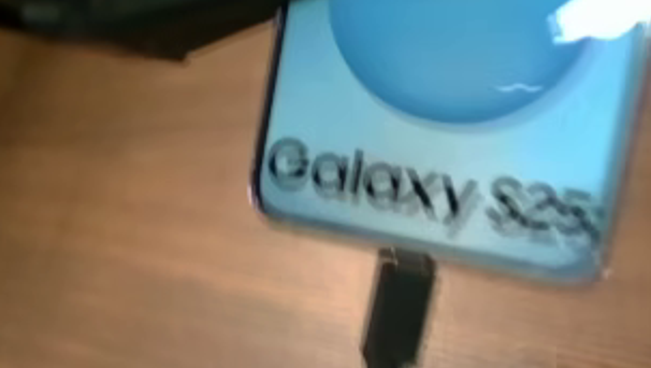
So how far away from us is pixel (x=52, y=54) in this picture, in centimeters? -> 85.9 centimeters.
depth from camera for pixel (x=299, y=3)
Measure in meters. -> 0.141 meters.
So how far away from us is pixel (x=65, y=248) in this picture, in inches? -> 26.0 inches.
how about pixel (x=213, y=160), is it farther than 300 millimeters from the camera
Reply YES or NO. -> YES.
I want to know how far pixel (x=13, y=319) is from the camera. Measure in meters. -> 0.659 meters.
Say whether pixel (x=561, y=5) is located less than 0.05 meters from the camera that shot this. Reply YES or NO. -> NO.
